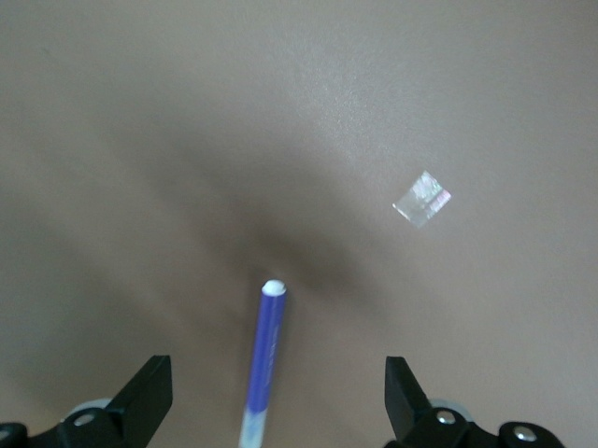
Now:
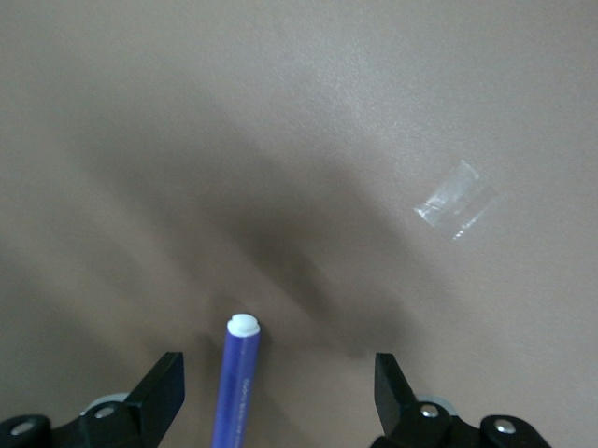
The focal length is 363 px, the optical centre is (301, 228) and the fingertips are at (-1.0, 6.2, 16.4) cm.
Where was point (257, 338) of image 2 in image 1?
[283, 298]
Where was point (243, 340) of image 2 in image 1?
[274, 298]
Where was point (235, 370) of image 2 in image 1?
[267, 326]
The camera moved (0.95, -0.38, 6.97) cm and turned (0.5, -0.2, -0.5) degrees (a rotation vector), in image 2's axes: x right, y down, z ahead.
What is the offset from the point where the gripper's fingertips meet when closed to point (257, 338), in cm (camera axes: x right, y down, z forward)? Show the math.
Match in image 1: (283, 298)
Lens distortion: small
Corrected for the turn = (283, 298) rotated by (-0.5, 0.2, 0.5) degrees = (284, 301)
Shift in y = 301 - 338 = -37 px
Pixels from centre = 301 - 228 = 73 px
Depth = (focal length * move down - pixels from centre * move ahead) / shift = (363 * (-0.38) - 73 * 6.97) / (-37) = (-137.94 - 508.81) / (-37) = -646.75 / (-37) = 17.5 cm
Right of the camera = (x - centre x) * depth / focal length = (257 - 301) * 17.5 / 363 = -2.1 cm
Down from the camera = (y - centre y) * depth / focal length = (338 - 228) * 17.5 / 363 = 5.3 cm
From the fingertips = (right, down, depth) - fingertips = (-2.1, 5.3, 17.5) - (-1.0, 6.2, 16.4) = (-1.1, -0.9, 1.1) cm
Between the fingers? maybe
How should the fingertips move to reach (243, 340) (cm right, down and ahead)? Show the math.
Match in image 1: (274, 298)
Lens distortion: small
Corrected for the turn = (274, 298) rotated by (-0.5, 0.2, 0.5) degrees = (275, 301)
Shift in y = 301 - 340 = -39 px
Pixels from centre = 301 - 228 = 73 px
Depth = (focal length * move down - pixels from centre * move ahead) / shift = (363 * (-0.38) - 73 * 6.97) / (-39) = (-137.94 - 508.81) / (-39) = -646.75 / (-39) = 16.6 cm
Right of the camera = (x - centre x) * depth / focal length = (243 - 301) * 16.6 / 363 = -2.7 cm
Down from the camera = (y - centre y) * depth / focal length = (340 - 228) * 16.6 / 363 = 5.1 cm
From the fingertips = (right, down, depth) - fingertips = (-2.7, 5.1, 16.6) - (-1.0, 6.2, 16.4) = (-1.7, -1.1, 0.2) cm
Between the fingers? maybe
